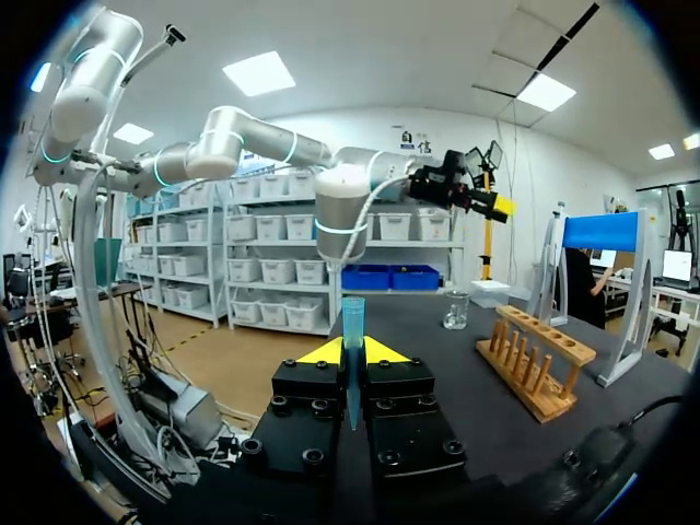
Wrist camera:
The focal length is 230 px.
From where the picture was taken, point 234,249 is about 9 feet away.
The picture puts point 432,125 at a depth of 8 feet.
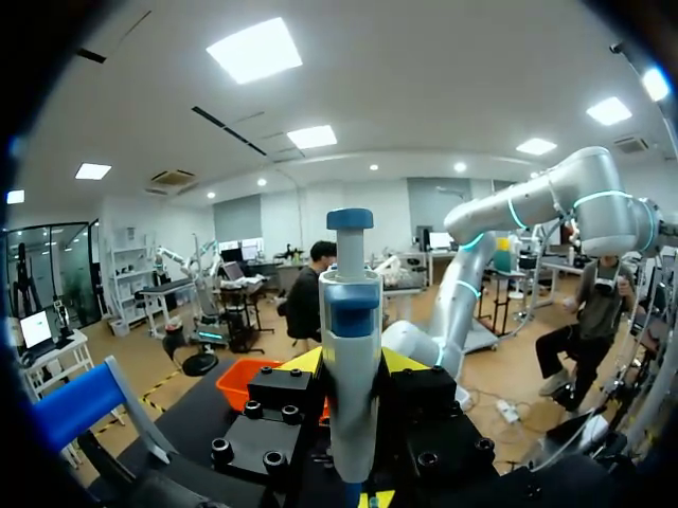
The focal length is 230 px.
From where the picture was taken, point 229,155 is about 9 feet away.
The picture puts point 366,101 at a depth of 6 feet.
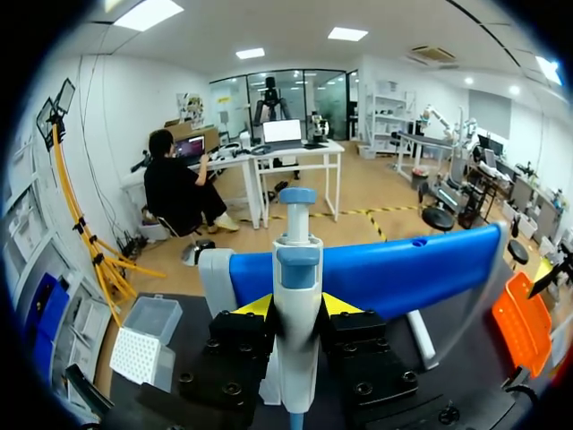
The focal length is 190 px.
From where the picture was taken, point 164,93 is about 7 feet away.
The picture puts point 303,143 at a depth of 5 feet.
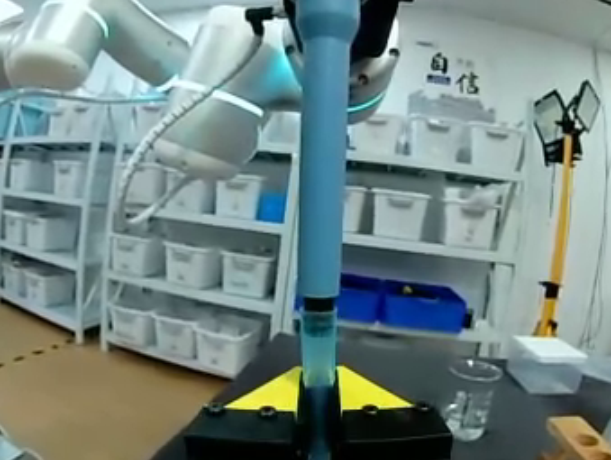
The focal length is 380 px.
From where the picture was taken, point 56,253 is about 8 feet away.
The picture puts point 92,217 at a depth of 8 feet.
